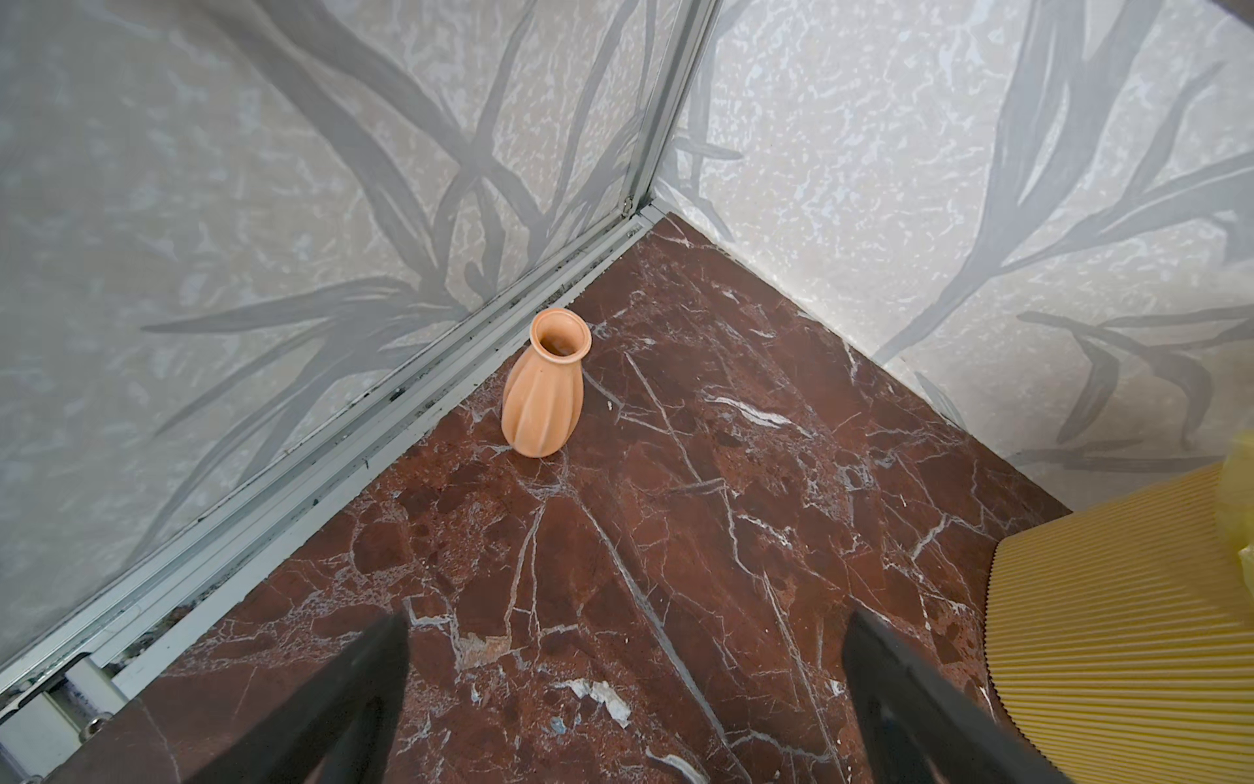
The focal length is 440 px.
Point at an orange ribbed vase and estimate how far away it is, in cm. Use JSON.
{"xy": [543, 384], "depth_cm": 28.3}
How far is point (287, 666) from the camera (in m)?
0.26
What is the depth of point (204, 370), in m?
0.26
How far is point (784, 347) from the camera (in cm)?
52.1
